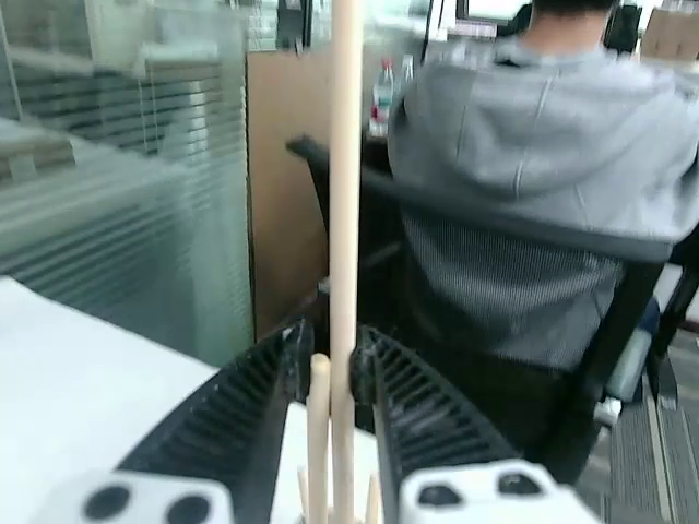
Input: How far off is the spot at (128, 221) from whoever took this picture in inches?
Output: 34
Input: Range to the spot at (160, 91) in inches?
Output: 34
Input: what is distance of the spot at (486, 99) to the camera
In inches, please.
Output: 24
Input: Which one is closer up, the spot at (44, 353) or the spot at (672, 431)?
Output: spot at (44, 353)
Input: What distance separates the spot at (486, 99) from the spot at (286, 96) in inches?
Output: 18
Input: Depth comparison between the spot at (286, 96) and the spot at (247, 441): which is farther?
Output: spot at (286, 96)
